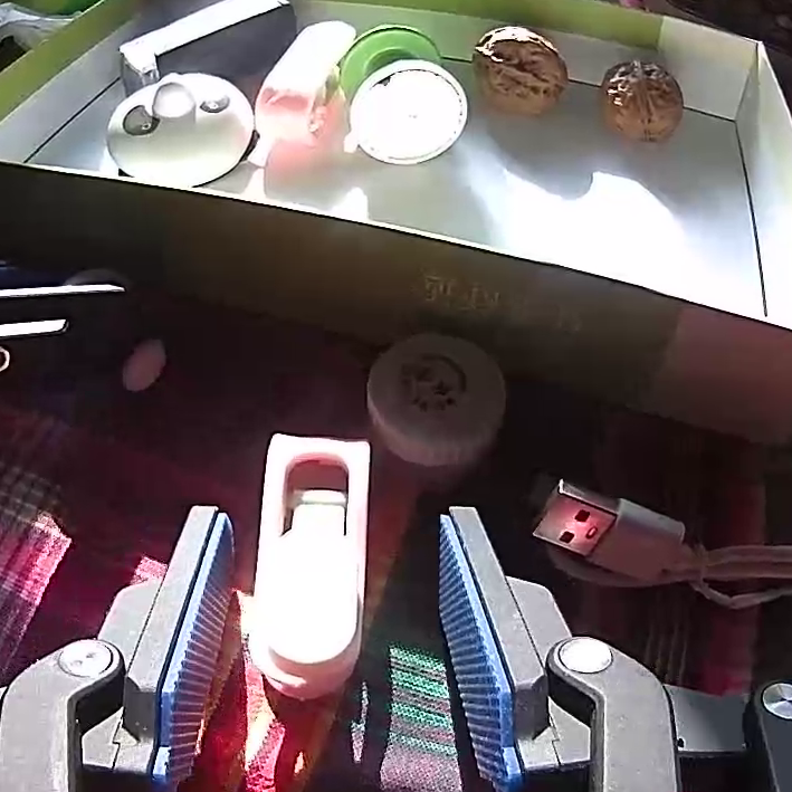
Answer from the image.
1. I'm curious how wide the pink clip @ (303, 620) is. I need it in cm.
Just about 1.7 centimetres.
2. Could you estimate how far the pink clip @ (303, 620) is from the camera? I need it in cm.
It's 9.9 centimetres away.
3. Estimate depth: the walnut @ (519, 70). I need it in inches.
Depth: 7.9 inches.
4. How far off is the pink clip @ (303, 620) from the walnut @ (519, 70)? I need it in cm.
Looks like 17.8 centimetres.
